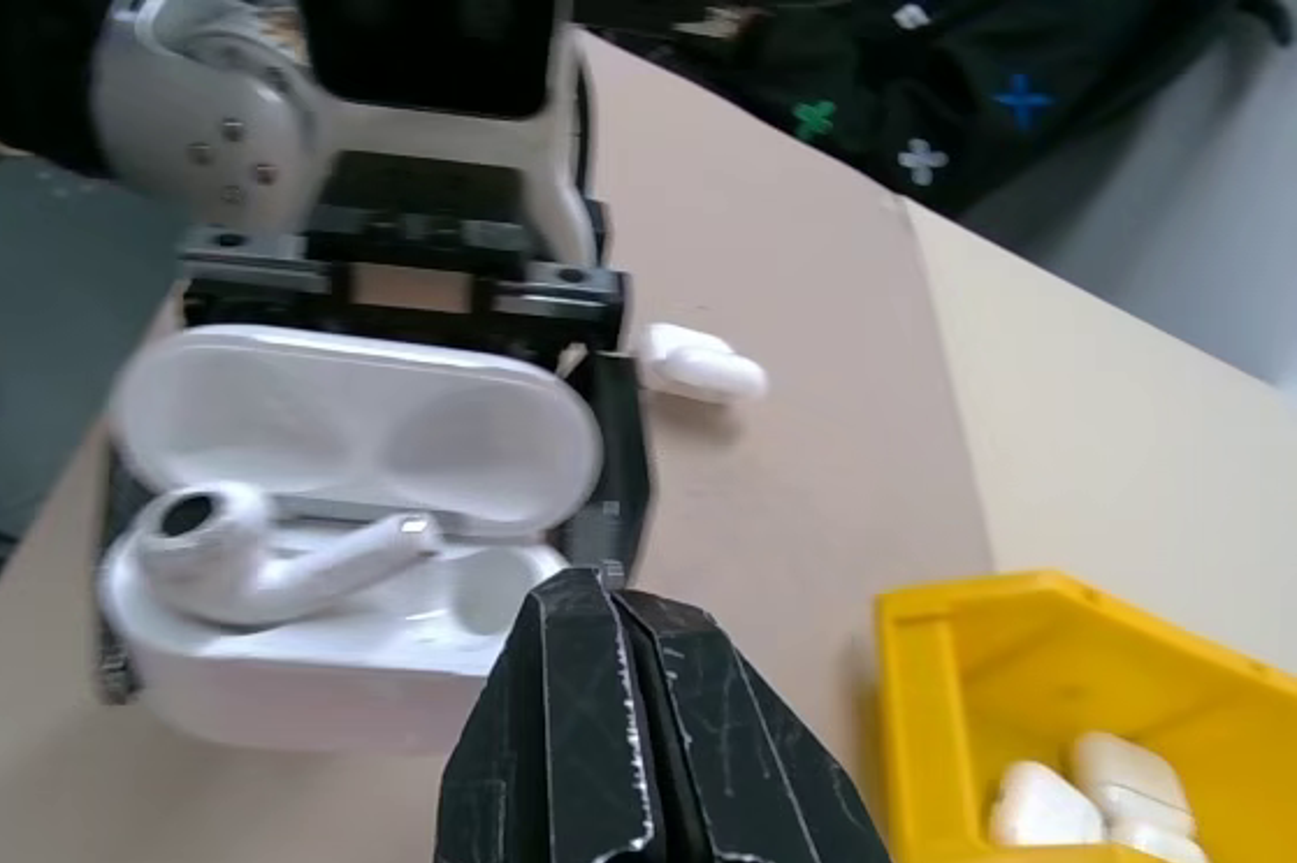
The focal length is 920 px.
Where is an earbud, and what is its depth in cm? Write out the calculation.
Position in the image: (212, 567)
Edge pixels: (139, 538), (384, 579)
Size in pixels = √((384 − 139)² + (579 − 538)²) = 248 px
True size ≈ 2.6 cm
Depth = focal length × true size ÷ size in pixels = 920 × 2.6 ÷ 248 = 9.6 cm
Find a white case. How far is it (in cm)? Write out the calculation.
Position in the image: (360, 430)
Edge pixels: (325, 751), (364, 340)
Size in pixels = √((364 − 325)² + (751 − 340)²) = 413 px
True size ≈ 5.1 cm
Depth = focal length × true size ÷ size in pixels = 920 × 5.1 ÷ 413 = 11.4 cm
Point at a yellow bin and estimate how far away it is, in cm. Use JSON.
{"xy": [1001, 666], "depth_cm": 35.9}
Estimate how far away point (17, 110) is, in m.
0.249
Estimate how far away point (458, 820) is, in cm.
6.3
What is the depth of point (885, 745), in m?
0.321
